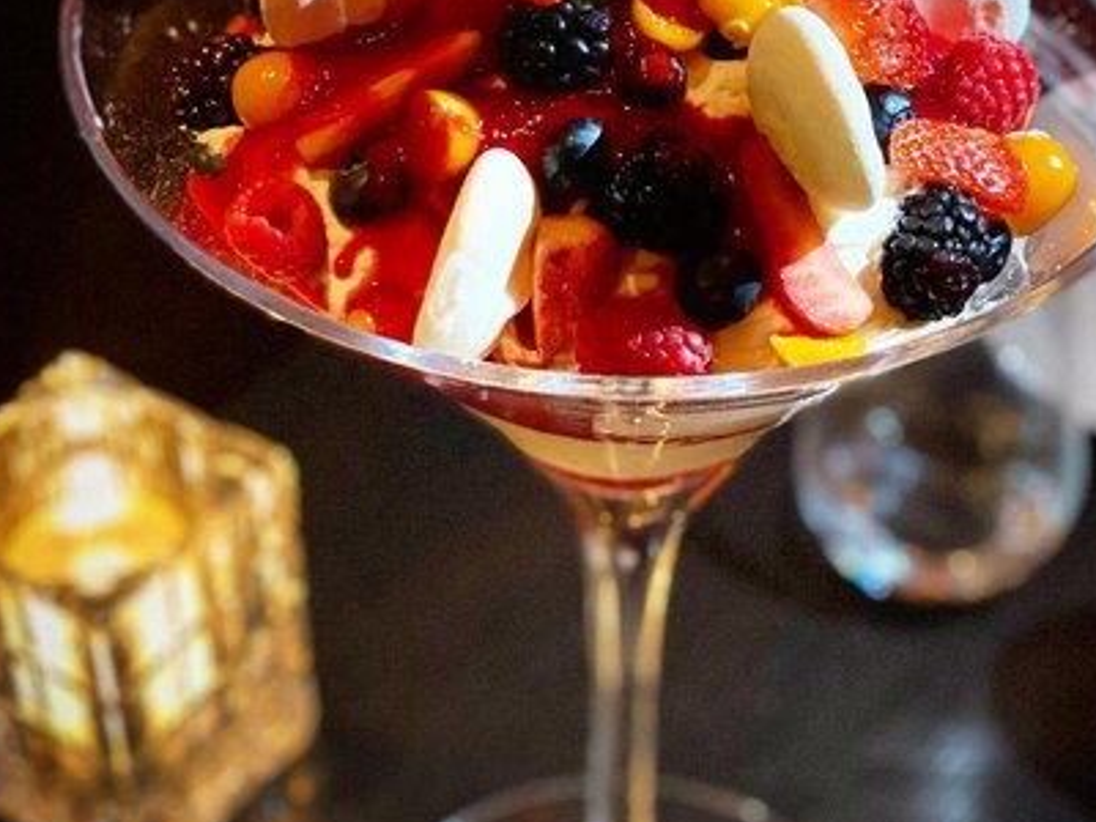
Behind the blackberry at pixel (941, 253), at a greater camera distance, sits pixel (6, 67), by 12.7 inches.
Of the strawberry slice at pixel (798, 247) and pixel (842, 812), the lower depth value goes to the strawberry slice at pixel (798, 247).
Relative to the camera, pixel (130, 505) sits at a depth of 29.5 inches.
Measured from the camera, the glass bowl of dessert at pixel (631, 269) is 22.5 inches away.
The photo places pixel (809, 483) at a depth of 32.4 inches.
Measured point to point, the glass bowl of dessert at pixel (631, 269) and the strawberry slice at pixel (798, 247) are 1.2 inches apart.
